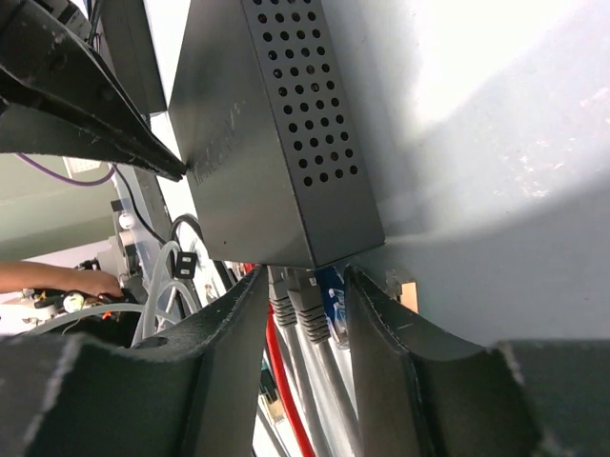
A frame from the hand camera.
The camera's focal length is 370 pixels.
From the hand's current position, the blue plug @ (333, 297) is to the right.
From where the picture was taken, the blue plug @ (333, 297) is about 148 mm away.
